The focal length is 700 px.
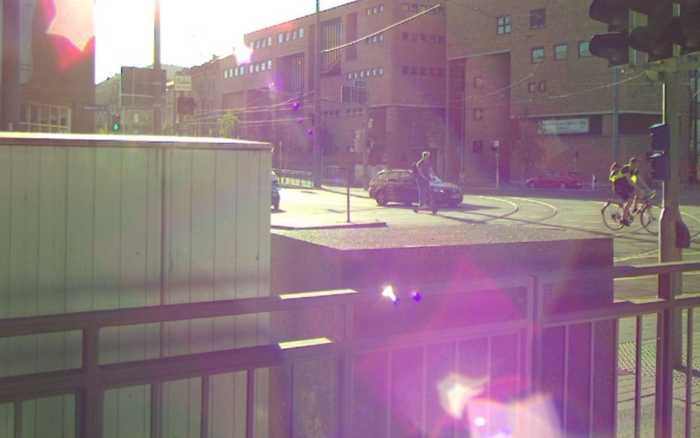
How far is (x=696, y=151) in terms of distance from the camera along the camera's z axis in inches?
2598

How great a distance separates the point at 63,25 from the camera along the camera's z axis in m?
26.2

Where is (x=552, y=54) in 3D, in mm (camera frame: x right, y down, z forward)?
(19487, -15293, 66836)

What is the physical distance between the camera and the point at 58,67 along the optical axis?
26.2 meters

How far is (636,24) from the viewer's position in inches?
195

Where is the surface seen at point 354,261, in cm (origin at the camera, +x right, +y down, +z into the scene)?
(6, 62, 1102)

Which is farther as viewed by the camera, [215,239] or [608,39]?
[215,239]

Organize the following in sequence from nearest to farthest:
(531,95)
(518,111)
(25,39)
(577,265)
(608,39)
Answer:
(608,39) < (577,265) < (25,39) < (518,111) < (531,95)

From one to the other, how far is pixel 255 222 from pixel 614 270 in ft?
31.8

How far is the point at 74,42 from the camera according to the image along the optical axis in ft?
86.8

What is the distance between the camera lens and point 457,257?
11.5 m

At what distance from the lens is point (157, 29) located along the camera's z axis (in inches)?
1244

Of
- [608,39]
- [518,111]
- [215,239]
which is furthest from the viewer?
[518,111]

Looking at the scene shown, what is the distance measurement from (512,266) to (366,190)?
19832mm

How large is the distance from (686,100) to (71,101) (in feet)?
191

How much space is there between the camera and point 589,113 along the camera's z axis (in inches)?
2768

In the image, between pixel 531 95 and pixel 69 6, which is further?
pixel 531 95

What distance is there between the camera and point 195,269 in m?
9.83

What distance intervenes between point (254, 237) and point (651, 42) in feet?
33.7

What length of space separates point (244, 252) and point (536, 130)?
54.8 m

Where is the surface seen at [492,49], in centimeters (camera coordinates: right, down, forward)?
(1492, -1713, 7283)

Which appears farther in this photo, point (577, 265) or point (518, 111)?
point (518, 111)

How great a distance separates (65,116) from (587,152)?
49.2m
